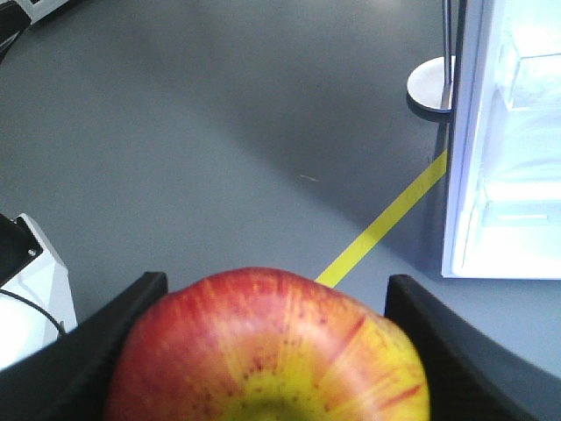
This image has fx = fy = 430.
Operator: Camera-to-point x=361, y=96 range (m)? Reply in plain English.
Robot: 1.65 m, roughly.
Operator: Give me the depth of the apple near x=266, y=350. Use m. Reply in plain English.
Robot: 0.08 m, roughly.
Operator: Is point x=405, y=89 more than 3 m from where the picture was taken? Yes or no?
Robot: no
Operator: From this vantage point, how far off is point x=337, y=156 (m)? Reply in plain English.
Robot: That's 1.49 m.
